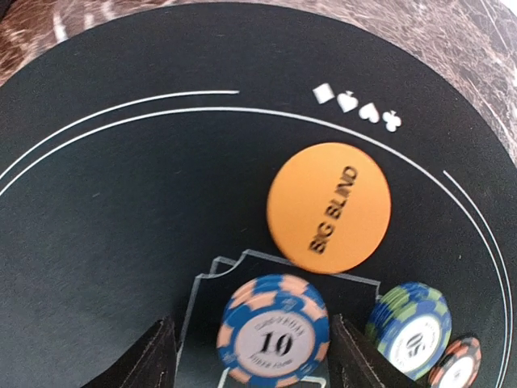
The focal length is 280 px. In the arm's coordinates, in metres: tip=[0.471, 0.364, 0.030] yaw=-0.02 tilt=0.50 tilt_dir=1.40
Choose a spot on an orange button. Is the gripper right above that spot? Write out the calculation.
Orange button: at (329, 200)
Where the gripper would land: (252, 335)
Offset right in the picture ~ 0.029 m
Offset up in the picture ~ 0.051 m
Picture right, in the arm's axes = (cos(yaw), sin(yaw)) = (cos(-0.02), sin(-0.02)) = (1.000, -0.020)
Picture up, in the arm's axes = (-sin(yaw), cos(yaw)) = (0.020, 1.000)
Move = offset right * picture right + offset up * picture up = 0.029 * (1.000, -0.020) + 0.051 * (0.020, 1.000) = (0.030, 0.050) m
Target = tip + move = (0.471, 0.364) + (0.030, 0.050) = (0.501, 0.414) m
Length of the move = sqrt(0.030**2 + 0.050**2) = 0.058 m
Lined up (within 0.02 m)? 0.058 >= 0.02, so no
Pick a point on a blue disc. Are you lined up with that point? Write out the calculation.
Blue disc: at (273, 337)
Where the gripper would land: (252, 335)
Offset right in the picture ~ 0.007 m
Offset up in the picture ~ 0.002 m
Picture right, in the arm's axes = (cos(yaw), sin(yaw)) = (cos(-0.02), sin(-0.02)) = (1.000, -0.020)
Picture up, in the arm's axes = (-sin(yaw), cos(yaw)) = (0.020, 1.000)
Move = offset right * picture right + offset up * picture up = 0.007 * (1.000, -0.020) + 0.002 * (0.020, 1.000) = (0.007, 0.002) m
Target = tip + move = (0.471, 0.364) + (0.007, 0.002) = (0.478, 0.366) m
Length of the move = sqrt(0.007**2 + 0.002**2) = 0.007 m
Lined up (within 0.02 m)? 0.007 < 0.02, so yes
